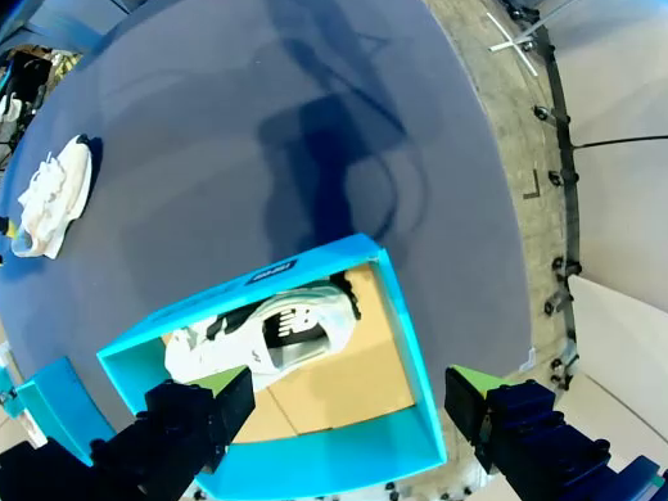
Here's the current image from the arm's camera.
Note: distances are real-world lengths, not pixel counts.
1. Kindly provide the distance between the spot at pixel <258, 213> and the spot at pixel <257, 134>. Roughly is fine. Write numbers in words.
eleven centimetres
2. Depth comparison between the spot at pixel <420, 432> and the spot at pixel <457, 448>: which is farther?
the spot at pixel <457, 448>
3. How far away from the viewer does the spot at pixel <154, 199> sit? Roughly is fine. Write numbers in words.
thirty-four centimetres
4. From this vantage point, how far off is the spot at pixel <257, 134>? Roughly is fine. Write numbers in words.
thirty-three centimetres
